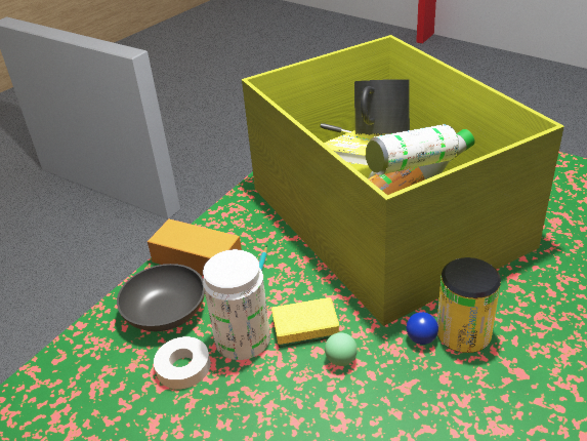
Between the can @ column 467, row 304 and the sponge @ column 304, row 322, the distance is 22.2 centimeters.
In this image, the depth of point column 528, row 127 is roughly 94.8 centimeters.
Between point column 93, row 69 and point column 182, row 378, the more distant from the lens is point column 93, row 69.
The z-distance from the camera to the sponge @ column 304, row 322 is 90.5 centimeters.
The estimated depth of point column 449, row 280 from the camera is 83.0 centimeters.
